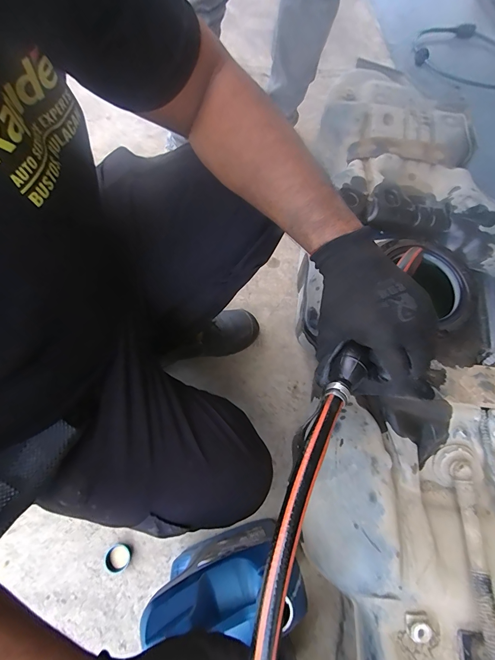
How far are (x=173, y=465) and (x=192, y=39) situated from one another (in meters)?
0.45

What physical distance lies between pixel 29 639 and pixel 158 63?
47.3cm

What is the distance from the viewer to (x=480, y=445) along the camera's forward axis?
0.47 metres

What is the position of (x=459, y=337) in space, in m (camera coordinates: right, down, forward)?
(0.337, 0.013, 0.514)

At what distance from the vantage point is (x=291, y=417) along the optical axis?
2.408ft

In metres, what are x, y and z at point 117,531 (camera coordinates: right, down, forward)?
(-0.253, 0.393, 0.632)

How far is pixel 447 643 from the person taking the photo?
42.1cm

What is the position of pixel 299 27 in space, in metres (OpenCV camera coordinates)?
(0.109, -0.640, 0.686)

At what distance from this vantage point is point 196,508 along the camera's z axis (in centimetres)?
42.4

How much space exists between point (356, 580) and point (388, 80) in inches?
47.29

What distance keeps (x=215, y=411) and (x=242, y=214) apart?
0.28 meters

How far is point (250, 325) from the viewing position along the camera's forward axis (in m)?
0.75

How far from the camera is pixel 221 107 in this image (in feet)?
1.02

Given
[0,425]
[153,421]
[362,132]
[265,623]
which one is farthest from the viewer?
[362,132]

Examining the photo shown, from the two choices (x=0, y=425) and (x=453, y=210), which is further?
(x=453, y=210)

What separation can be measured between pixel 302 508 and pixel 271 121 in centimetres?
34.4

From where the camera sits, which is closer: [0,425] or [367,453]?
[0,425]

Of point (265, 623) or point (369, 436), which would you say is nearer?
point (265, 623)

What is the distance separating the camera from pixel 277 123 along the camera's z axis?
1.052 feet

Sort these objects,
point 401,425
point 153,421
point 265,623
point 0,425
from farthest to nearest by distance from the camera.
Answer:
point 401,425 > point 153,421 > point 0,425 > point 265,623

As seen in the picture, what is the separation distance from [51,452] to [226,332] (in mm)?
433

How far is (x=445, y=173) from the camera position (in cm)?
74.9

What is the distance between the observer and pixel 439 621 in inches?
16.96
